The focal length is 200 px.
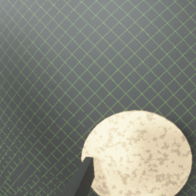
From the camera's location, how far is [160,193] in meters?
0.141

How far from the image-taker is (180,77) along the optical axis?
5.05 inches

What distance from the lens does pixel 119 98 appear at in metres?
0.140

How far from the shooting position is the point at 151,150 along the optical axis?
137mm

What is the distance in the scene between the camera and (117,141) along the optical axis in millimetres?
141

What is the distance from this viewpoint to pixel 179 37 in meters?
0.124

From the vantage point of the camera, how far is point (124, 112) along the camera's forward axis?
0.138m
